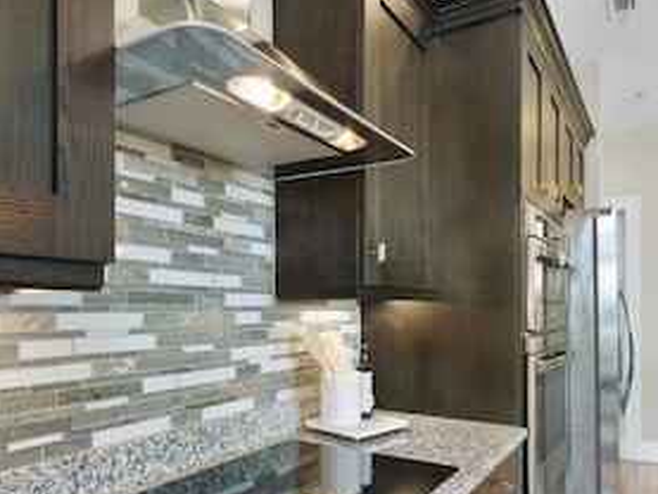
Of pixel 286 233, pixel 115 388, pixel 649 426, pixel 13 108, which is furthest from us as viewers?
pixel 649 426

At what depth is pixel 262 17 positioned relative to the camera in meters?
1.72

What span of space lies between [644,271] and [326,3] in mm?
3755

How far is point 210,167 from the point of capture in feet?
4.77

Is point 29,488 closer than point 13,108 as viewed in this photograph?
No

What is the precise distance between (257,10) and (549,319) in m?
1.46

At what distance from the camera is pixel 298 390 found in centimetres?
169

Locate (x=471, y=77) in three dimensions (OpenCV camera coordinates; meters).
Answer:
(0.50, -0.57, 2.00)

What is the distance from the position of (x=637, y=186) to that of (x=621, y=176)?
0.15 metres

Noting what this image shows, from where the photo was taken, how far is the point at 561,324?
227 centimetres

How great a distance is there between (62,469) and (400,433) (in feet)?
3.05

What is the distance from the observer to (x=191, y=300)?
1.36m

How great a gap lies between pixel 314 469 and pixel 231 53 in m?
0.93

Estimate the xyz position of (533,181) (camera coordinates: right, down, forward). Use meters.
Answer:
(0.75, -0.22, 2.05)

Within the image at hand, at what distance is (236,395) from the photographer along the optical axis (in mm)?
1459

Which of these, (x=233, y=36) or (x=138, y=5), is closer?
(x=233, y=36)

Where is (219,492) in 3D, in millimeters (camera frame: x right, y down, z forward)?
(-228, 523, 1122)

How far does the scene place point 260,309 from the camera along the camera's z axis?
1.58m

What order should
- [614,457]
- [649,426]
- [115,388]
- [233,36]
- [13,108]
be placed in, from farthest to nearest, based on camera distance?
1. [649,426]
2. [614,457]
3. [115,388]
4. [233,36]
5. [13,108]

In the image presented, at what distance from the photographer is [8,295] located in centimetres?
100

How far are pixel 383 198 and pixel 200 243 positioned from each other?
1.77 ft

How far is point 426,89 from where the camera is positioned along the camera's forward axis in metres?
1.96

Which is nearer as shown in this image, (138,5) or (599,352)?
(138,5)
